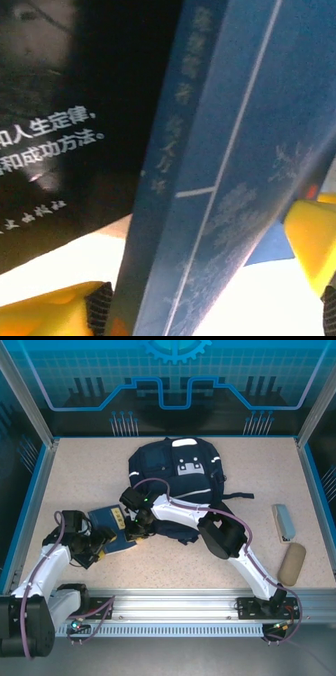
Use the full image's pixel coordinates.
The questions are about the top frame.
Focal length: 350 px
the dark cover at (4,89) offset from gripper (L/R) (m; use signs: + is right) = -0.044
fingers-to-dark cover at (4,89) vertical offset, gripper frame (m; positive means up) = 0.055
